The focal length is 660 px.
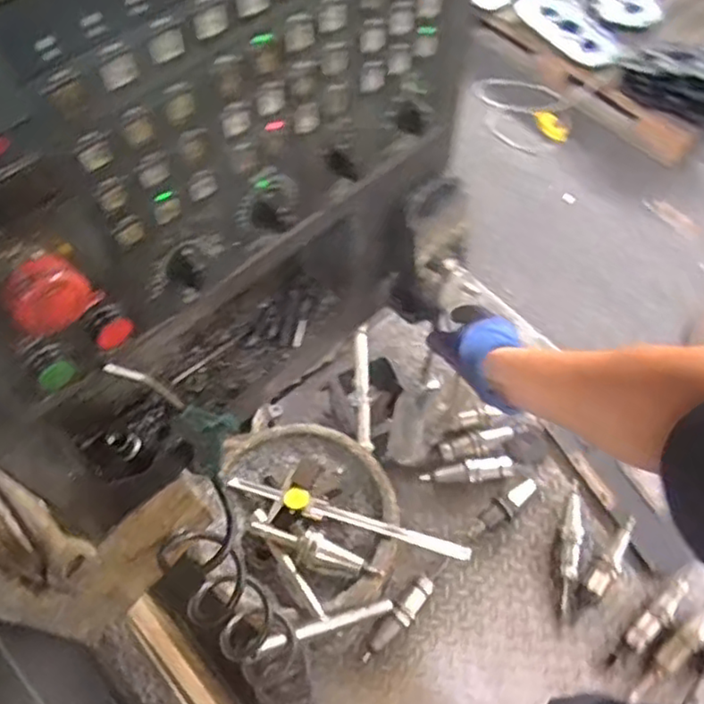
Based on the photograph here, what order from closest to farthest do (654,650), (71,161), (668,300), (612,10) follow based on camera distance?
(71,161)
(654,650)
(668,300)
(612,10)

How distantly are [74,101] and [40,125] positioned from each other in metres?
0.019

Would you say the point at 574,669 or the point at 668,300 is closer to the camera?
the point at 574,669

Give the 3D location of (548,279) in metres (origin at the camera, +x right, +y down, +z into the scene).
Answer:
(0.559, -0.208, 1.888)

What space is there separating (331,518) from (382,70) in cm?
71.2

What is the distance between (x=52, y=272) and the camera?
335 mm

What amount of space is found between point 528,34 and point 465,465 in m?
1.559

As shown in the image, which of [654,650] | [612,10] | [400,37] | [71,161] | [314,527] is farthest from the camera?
[612,10]

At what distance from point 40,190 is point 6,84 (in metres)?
0.055

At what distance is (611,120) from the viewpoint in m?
2.078

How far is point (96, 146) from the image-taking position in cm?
33.0

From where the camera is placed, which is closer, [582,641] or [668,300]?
[582,641]

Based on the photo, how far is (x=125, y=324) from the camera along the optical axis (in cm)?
41.0

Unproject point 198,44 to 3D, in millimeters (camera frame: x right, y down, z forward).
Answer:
(-77, -155, 333)

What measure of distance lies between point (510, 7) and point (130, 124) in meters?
2.208

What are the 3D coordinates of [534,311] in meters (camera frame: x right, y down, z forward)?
(0.532, -0.118, 1.927)

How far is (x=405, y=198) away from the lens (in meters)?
0.612

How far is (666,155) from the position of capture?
202.0cm

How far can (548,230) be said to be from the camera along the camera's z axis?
1.951 meters

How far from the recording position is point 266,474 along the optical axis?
3.470ft

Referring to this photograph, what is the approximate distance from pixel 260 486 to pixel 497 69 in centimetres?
184.7

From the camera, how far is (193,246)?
1.412ft

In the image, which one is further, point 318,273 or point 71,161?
point 318,273
